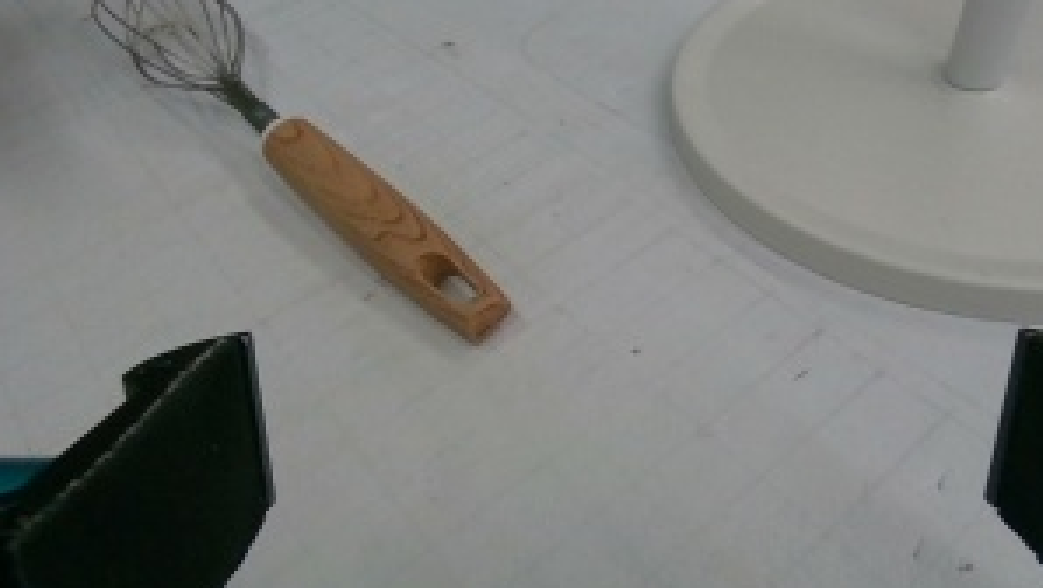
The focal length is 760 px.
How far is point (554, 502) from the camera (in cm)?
18.5
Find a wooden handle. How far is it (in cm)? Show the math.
Location: (348, 194)
Endpoints: (361, 250), (407, 201)
Size in the image = sqrt((407 - 361)^2 + (250 - 201)^2) = 67 px
Physical size ≈ 2.1 cm
Distance = focal length * physical size / size in the image = 760 * 2.1 / 67 = 23.8 cm
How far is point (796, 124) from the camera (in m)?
0.26
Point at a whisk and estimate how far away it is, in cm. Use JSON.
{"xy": [162, 12], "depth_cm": 39.3}
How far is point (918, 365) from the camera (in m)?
0.20
